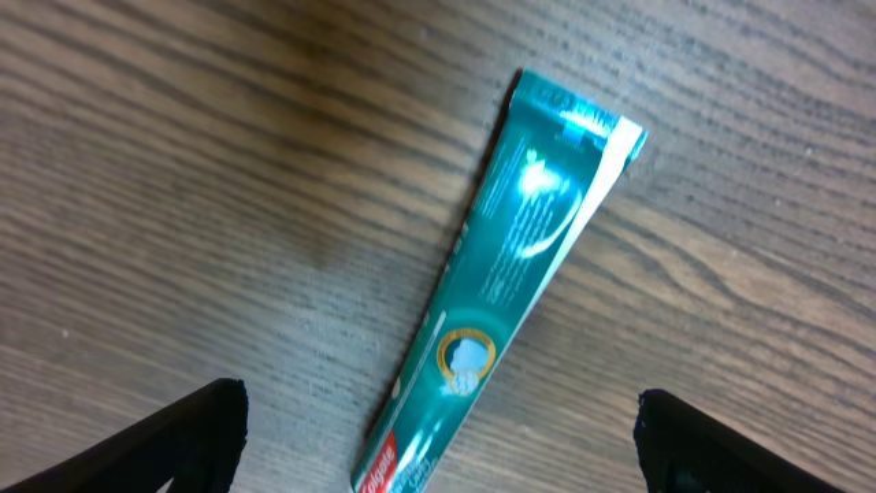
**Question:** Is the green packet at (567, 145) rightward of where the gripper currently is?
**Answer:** yes

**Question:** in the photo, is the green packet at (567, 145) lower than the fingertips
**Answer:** no

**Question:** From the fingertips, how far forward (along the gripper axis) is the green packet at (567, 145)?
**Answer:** ~3.3 cm

